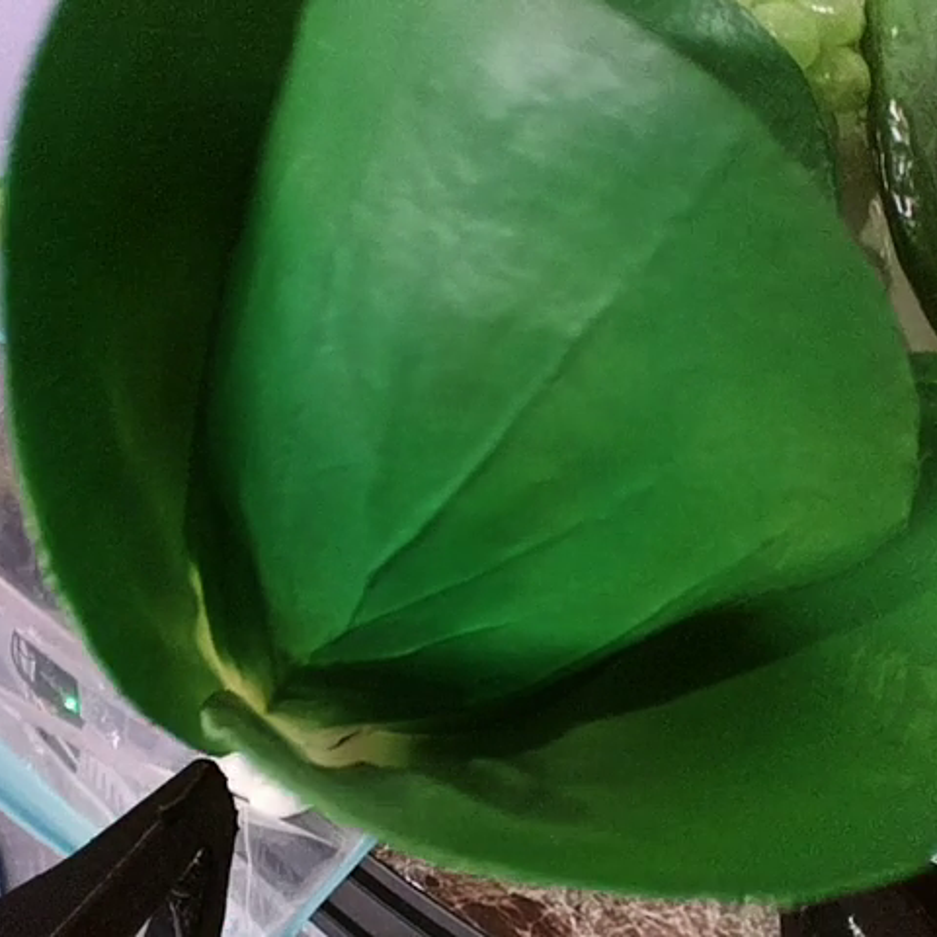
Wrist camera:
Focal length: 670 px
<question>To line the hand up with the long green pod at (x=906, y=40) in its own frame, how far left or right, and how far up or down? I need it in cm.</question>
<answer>10.2 cm right and 13.2 cm up.</answer>
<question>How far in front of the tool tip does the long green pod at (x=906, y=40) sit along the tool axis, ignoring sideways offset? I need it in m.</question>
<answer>0.098 m.</answer>
